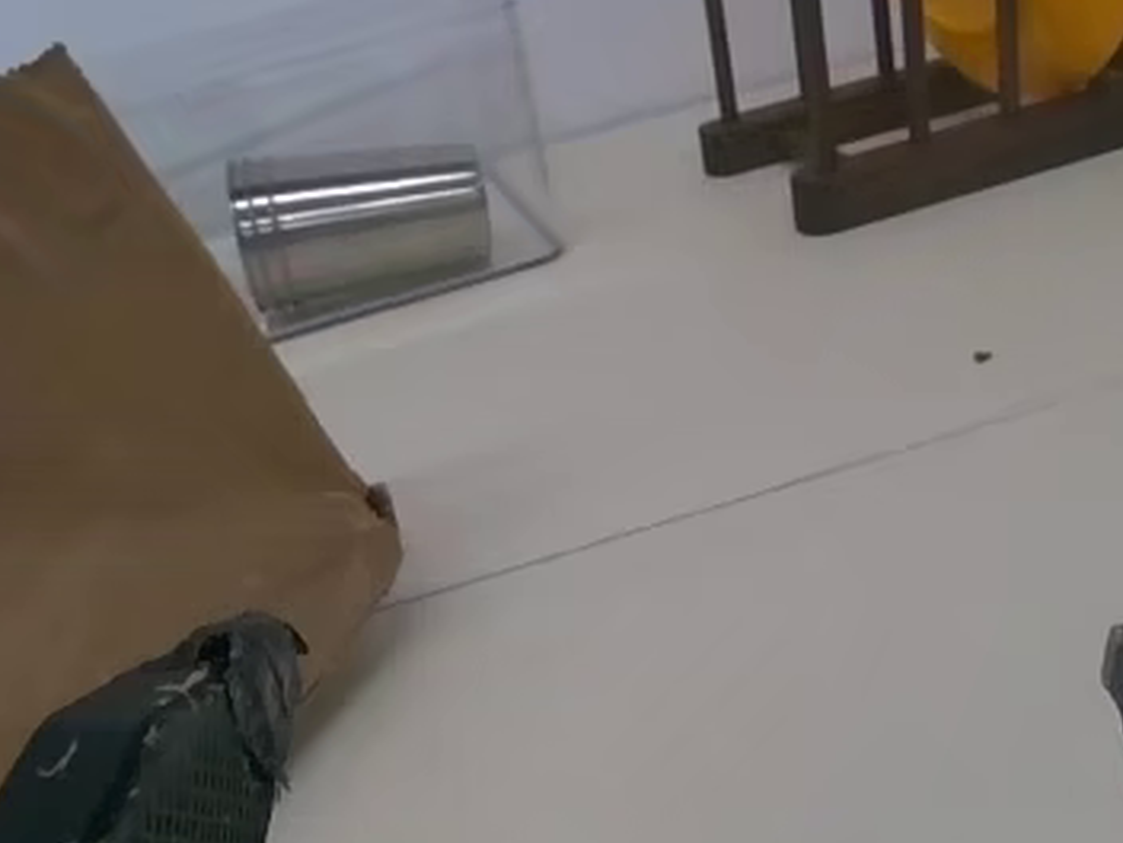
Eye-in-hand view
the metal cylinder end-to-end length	8.9 centimetres
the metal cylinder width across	5.6 centimetres
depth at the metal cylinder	46.2 centimetres
